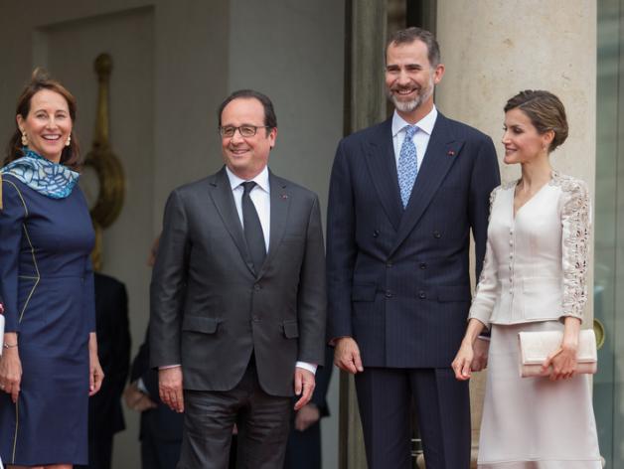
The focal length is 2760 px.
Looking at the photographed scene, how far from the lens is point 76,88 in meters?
19.4

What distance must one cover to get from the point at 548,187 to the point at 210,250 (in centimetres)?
122

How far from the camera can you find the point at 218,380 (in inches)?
380

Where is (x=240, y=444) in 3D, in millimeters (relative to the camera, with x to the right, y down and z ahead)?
(-254, 752, 9891)

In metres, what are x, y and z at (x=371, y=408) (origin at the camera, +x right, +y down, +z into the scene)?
(0.21, 0.63, 9.97)

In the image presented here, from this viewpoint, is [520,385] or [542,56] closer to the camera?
[520,385]

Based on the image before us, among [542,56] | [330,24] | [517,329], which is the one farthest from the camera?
[330,24]

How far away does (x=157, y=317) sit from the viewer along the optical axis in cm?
979

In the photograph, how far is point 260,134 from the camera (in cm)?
989

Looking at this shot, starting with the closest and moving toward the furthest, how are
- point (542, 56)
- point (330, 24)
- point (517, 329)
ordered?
point (517, 329) → point (542, 56) → point (330, 24)

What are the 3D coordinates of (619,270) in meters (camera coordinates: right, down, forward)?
(1.49, 0.18, 13.43)

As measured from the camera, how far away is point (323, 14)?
58.0 ft

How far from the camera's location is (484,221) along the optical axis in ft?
33.1

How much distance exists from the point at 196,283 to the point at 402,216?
0.80m

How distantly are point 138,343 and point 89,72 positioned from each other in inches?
78.0

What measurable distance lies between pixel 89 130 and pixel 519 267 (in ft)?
32.8

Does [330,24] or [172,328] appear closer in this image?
[172,328]

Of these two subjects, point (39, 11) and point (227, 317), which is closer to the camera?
point (227, 317)

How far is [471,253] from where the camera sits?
1153 centimetres

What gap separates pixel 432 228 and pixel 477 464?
3.18 feet

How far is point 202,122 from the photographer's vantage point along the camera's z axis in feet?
56.0

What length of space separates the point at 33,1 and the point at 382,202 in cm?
954

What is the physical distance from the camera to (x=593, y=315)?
13078 millimetres
